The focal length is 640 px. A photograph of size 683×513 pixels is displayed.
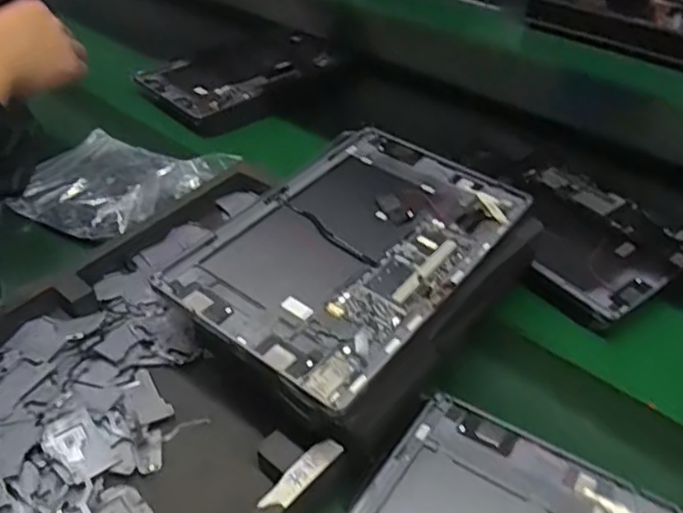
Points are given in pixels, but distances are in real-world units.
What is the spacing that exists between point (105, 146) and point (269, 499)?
0.489m

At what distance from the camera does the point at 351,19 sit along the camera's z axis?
1.335 metres

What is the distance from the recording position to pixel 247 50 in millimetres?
956

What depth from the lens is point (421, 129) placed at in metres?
1.013

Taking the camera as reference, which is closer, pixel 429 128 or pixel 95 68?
pixel 95 68

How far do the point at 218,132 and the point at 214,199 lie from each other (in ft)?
0.647

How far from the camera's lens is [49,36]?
490 millimetres

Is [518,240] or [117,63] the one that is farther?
[117,63]

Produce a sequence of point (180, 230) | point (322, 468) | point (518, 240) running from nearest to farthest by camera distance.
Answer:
point (322, 468)
point (518, 240)
point (180, 230)

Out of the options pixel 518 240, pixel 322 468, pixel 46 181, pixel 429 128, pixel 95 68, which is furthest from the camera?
pixel 429 128

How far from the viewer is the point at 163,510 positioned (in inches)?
15.70

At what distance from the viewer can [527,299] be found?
532 mm

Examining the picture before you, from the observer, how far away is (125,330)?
0.498m

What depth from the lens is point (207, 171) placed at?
0.640m

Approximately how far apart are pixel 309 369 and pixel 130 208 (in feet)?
1.022

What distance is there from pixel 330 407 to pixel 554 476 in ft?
0.492

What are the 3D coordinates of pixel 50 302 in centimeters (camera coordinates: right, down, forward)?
(-23.5, 3.7, 51.8)

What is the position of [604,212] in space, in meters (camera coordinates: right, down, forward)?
(0.249, -0.042, 0.608)

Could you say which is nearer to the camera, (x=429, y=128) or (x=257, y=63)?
(x=257, y=63)

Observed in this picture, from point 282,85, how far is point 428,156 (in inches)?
13.69

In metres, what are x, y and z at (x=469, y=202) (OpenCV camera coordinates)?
(0.102, -0.043, 0.510)

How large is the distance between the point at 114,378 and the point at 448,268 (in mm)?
254

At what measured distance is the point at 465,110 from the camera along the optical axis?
1.100m
